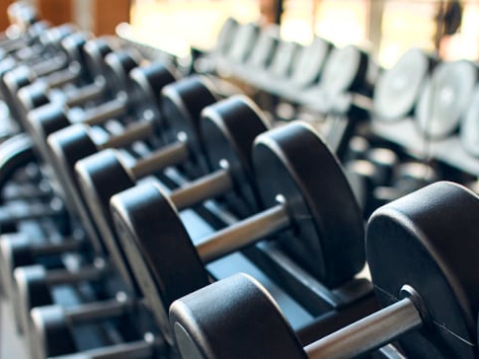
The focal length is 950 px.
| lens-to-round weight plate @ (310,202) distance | 1032 millimetres |
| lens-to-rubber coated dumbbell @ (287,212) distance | 1110 millimetres |
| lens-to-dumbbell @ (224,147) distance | 1258 millimetres |
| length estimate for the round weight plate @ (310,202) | 185 millimetres |
